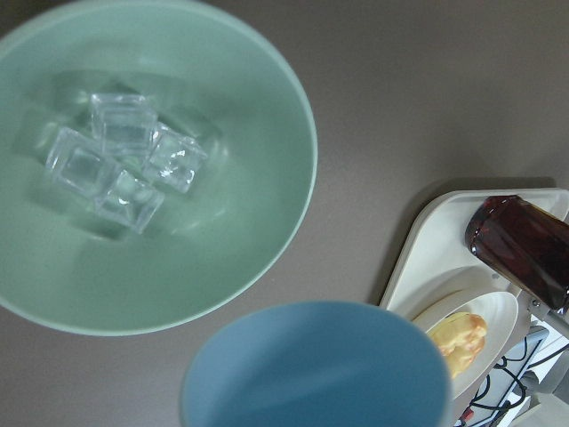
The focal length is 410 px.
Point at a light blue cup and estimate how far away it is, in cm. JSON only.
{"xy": [323, 364], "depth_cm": 18.2}
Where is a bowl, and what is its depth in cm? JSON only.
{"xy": [80, 275], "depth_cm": 19.4}
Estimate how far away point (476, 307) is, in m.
0.45
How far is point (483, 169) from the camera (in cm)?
34.3
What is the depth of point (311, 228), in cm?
28.3
